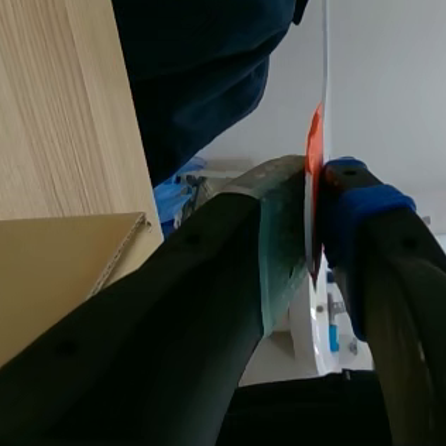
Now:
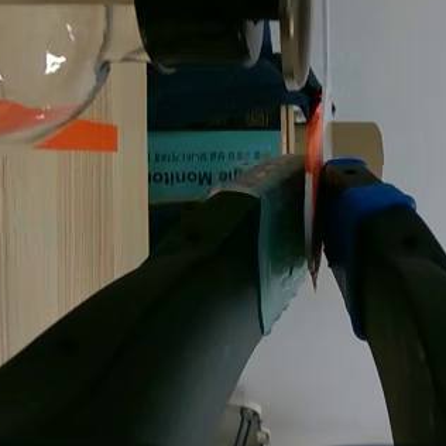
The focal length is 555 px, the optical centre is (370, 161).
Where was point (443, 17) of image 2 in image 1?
out of view
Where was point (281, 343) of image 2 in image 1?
[285, 123]
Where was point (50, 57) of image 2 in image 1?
out of view
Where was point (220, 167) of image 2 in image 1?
out of view
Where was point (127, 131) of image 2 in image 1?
out of view
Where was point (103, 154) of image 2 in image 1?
out of view
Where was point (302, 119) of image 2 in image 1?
out of view
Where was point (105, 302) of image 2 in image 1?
on the gripper
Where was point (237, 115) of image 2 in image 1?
out of view
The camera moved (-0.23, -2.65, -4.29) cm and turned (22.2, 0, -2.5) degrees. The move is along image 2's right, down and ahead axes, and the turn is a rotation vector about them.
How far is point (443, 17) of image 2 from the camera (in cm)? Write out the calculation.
Same point in image 1: out of view, so can't triangulate
Estimated depth ≈ 93.2 cm
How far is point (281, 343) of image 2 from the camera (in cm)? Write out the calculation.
Same point in image 1: (285, 123)
Lens distortion: small
With the camera's turn undone = (285, 123) rotated by (-22.2, 0, 2.5) degrees = (278, 340)
Parallax in x = 278 − 281 = -3 px, too small to triangulate
Estimated depth ≈ 176.6 cm
